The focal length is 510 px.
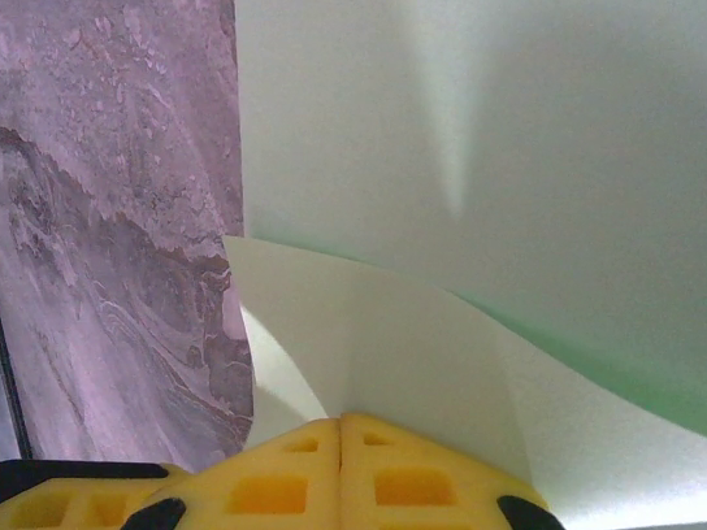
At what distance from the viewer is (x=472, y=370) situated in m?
0.07

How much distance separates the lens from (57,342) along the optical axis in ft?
0.81

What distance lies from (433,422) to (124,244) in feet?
0.38

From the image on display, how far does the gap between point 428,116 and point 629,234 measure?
2.9 cm

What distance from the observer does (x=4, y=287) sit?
32.2cm

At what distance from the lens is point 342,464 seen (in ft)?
0.24

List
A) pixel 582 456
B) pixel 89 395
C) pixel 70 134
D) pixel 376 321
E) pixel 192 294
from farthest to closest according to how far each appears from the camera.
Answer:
pixel 89 395
pixel 70 134
pixel 192 294
pixel 376 321
pixel 582 456

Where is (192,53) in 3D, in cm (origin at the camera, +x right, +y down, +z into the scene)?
(-3.4, -4.4, 10.4)

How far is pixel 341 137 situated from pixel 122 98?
8.4cm

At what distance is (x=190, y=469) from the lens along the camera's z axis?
160mm

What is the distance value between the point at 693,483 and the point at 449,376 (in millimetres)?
31

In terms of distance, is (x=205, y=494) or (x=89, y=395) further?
(x=89, y=395)

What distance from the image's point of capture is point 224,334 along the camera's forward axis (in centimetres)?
12.3

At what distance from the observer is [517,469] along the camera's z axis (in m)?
0.07

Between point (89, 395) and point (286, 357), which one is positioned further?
point (89, 395)

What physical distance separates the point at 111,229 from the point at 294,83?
0.10 metres

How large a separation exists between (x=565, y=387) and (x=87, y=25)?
0.15 metres

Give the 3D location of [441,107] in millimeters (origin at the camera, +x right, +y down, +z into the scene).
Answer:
(11, -20, 65)

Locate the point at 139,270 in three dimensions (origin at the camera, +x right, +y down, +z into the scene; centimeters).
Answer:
(-6.5, 0.2, 15.1)

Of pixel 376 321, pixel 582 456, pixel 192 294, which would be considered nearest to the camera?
pixel 582 456

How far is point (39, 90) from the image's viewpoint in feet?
0.59

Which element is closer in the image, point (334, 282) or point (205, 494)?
point (205, 494)

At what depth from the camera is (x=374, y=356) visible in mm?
85
